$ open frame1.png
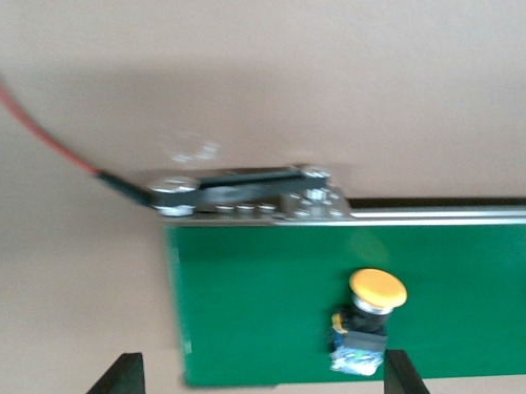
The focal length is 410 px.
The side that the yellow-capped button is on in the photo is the right.
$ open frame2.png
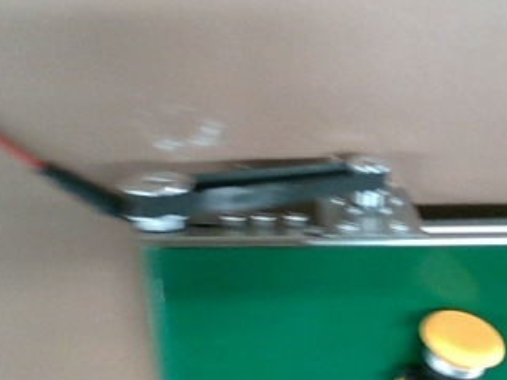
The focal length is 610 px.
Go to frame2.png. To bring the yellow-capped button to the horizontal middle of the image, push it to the left.
